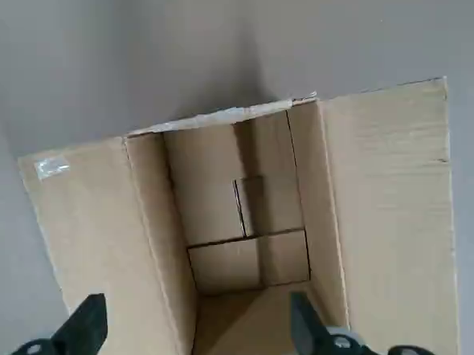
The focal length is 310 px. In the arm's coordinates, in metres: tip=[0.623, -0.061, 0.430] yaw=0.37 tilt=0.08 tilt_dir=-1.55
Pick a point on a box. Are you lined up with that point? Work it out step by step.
Box: at (202, 218)
Spot straight below the gripper: (220, 171)
Gap right in the image ≈ -0.036 m
Gap up in the image ≈ -0.089 m
Image right, in the arm's axes = (cos(yaw), sin(yaw)) = (cos(0.37), sin(0.37)) = (0.932, 0.362)
Image up, in the arm's axes = (-sin(yaw), cos(yaw)) = (-0.362, 0.932)
Move = gap right * image right + gap up * image up = -0.036 * (0.932, 0.362) + (-0.089) * (-0.362, 0.932) = (-0.001, -0.096) m
Goal = tip + move = (0.623, -0.061) + (-0.001, -0.096) = (0.622, -0.157) m
Distance to move = sqrt((-0.001)^2 + (-0.096)^2) = 0.096 m
Lined up (within 0.02 m)? 0.096 >= 0.02, so no
